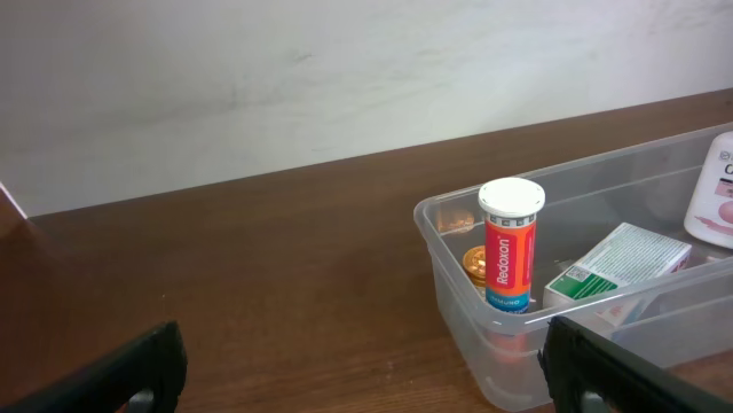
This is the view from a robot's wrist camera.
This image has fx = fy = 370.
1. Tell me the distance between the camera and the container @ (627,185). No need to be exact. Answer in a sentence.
Its depth is about 12 in.
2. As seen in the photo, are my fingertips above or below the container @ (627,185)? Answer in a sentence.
In the photo, the fingertips are below the container @ (627,185).
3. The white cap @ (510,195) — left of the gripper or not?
No.
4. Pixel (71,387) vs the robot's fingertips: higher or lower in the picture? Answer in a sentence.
Pixel (71,387) is lower in the picture.
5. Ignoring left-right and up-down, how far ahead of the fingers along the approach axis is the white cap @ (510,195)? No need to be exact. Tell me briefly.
About 5 in, forward only.
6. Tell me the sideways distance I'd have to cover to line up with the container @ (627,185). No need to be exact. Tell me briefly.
9 in right, approximately.
